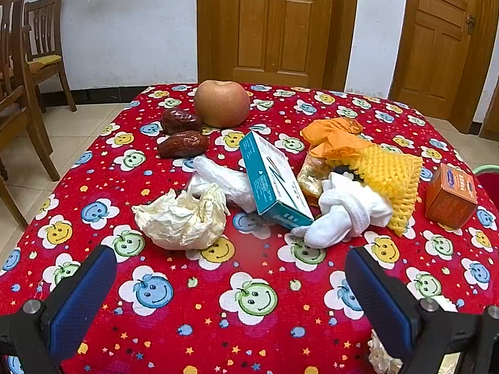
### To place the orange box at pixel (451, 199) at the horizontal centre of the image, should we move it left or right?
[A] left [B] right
[A]

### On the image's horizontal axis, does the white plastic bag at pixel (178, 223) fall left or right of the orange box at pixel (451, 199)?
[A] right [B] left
[B]

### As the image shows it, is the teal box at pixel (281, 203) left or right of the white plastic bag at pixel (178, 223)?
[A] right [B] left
[A]

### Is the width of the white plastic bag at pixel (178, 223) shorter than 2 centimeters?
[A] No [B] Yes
[A]

